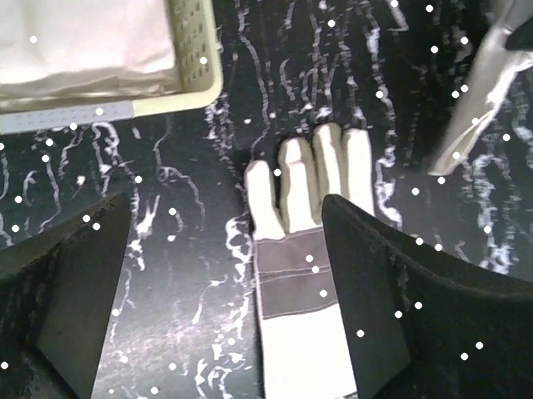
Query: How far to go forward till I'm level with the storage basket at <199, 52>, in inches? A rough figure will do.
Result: around 7 in
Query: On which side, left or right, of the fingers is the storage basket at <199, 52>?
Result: left
